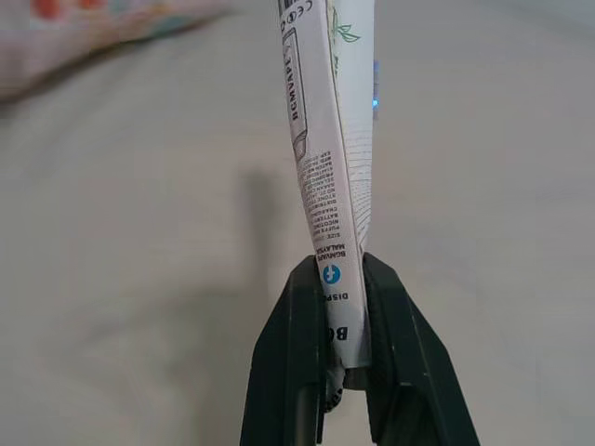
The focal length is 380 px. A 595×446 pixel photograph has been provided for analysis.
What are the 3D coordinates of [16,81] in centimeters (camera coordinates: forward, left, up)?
(34.7, 26.8, 13.3)

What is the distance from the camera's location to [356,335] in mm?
80

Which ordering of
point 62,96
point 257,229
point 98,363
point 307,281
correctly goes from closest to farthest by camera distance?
1. point 307,281
2. point 98,363
3. point 257,229
4. point 62,96

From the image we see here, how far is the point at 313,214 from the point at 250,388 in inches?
1.62

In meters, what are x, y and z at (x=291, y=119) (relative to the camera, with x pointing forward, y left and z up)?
(0.096, 0.002, 0.026)

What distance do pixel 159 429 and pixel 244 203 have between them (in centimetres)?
18.4

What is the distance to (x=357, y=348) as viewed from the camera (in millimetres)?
79

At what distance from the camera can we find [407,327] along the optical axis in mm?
72

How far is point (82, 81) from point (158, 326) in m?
0.318

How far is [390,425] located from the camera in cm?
6.8

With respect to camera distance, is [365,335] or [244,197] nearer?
[365,335]

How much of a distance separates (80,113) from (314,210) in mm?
398

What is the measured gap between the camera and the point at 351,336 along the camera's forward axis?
0.080m

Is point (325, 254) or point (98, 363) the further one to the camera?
point (98, 363)

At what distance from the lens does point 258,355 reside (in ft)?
0.227

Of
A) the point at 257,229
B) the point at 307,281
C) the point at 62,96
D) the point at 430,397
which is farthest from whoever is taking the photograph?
the point at 62,96

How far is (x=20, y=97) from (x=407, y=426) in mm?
493

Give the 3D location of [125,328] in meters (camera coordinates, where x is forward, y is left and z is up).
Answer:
(0.263, 0.123, -0.076)

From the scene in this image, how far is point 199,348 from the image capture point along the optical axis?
0.258 m

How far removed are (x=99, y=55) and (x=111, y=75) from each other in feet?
0.154

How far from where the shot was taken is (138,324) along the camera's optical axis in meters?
0.265

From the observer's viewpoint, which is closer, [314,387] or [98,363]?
[314,387]

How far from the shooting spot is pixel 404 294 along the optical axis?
7.9 cm
